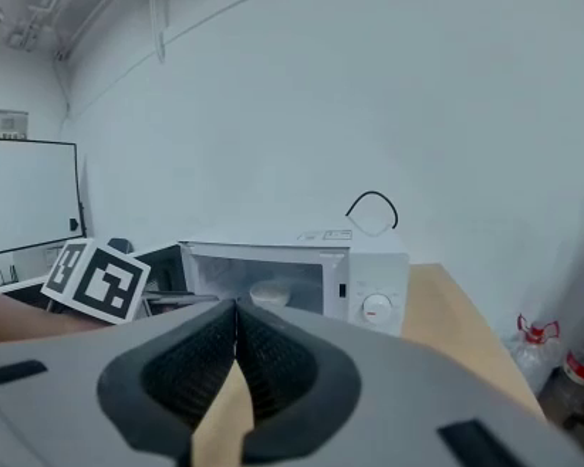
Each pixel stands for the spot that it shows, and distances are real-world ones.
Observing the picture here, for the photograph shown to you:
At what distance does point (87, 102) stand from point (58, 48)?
1.067m

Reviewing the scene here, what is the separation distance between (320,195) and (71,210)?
1944 millimetres

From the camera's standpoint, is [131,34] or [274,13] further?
[131,34]

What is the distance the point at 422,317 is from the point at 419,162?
1.707ft

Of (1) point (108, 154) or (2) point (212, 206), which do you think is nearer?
(2) point (212, 206)

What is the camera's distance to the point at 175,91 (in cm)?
89.1

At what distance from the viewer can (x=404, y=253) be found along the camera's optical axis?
27.1cm

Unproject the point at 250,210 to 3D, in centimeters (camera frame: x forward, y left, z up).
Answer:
(94.6, 18.2, 9.9)

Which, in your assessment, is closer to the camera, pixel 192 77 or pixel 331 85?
pixel 331 85

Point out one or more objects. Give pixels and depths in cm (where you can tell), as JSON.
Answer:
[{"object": "bowl", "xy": [270, 293]}, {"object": "microwave", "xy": [375, 304], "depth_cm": 28.7}]

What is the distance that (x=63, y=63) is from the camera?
102.3 centimetres

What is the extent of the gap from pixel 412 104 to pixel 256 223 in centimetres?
79.1

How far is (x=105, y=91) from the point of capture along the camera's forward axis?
103.8 cm

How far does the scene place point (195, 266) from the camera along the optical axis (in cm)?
42.4

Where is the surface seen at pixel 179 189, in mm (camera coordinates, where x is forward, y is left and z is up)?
(1029, 600, 225)

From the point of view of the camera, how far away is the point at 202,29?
0.758 m

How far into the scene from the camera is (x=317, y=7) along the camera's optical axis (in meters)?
0.630

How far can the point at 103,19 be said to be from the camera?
2.815ft
